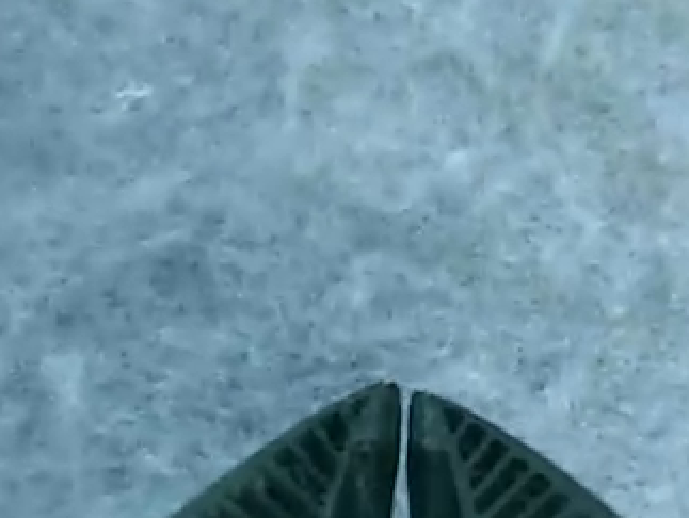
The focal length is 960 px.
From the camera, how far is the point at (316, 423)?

Approx. 11.7 cm

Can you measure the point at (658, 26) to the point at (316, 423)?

Approx. 7.6 cm

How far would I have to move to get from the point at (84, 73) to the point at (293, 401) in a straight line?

Approx. 5.6 cm

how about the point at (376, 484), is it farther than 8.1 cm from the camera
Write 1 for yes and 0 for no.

1

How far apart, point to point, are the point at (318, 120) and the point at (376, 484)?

Approx. 5.4 cm

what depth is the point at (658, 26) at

Approx. 13.7 cm

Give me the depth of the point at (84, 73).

Approx. 14.6 cm

